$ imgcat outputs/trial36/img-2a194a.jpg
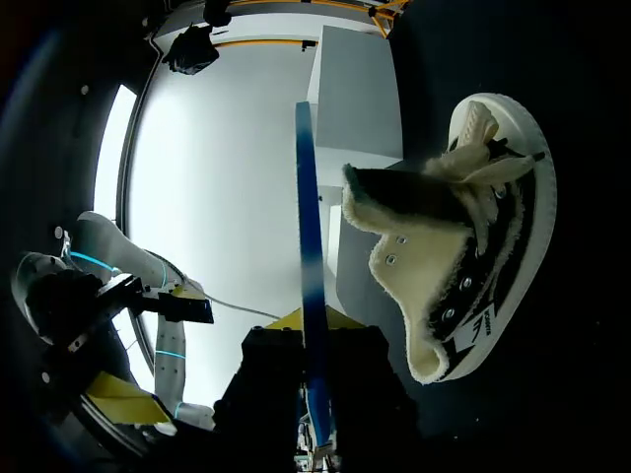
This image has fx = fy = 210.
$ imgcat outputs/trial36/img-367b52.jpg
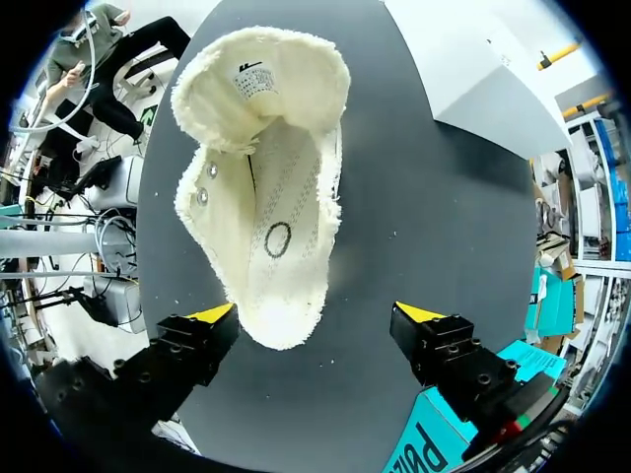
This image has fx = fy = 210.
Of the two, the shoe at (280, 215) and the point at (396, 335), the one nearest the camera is the point at (396, 335).
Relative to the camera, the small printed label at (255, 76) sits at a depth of 0.1 meters.
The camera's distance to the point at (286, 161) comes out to 0.2 meters.
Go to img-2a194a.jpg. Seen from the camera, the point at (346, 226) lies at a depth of 0.6 meters.
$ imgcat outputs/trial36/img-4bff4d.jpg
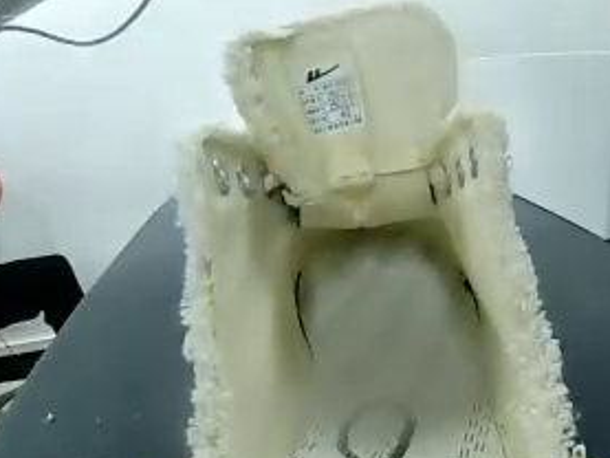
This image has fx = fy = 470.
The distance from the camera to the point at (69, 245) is 1.6 meters.
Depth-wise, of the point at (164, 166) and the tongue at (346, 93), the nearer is the tongue at (346, 93).
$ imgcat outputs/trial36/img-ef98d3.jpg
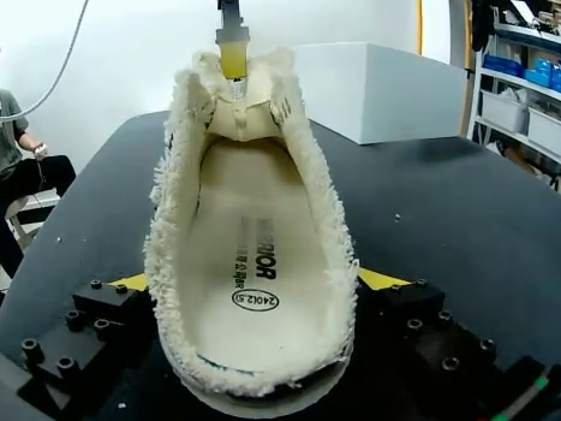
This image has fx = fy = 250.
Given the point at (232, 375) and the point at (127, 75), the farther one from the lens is the point at (127, 75).
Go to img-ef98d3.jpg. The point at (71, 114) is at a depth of 1.1 meters.
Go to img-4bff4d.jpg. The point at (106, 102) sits 1.5 meters from the camera.
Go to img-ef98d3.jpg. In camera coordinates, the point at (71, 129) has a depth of 1.1 meters.
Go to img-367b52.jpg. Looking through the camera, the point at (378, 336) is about 0.2 meters away.
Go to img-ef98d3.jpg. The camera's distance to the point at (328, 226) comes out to 0.1 meters.
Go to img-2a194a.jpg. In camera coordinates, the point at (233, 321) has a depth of 1.6 meters.
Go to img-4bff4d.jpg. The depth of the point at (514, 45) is 1.4 meters.
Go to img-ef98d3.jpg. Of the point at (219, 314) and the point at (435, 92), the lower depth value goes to the point at (219, 314).
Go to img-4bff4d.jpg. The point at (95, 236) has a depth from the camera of 1.6 meters.
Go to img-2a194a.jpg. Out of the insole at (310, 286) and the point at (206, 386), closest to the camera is the insole at (310, 286).
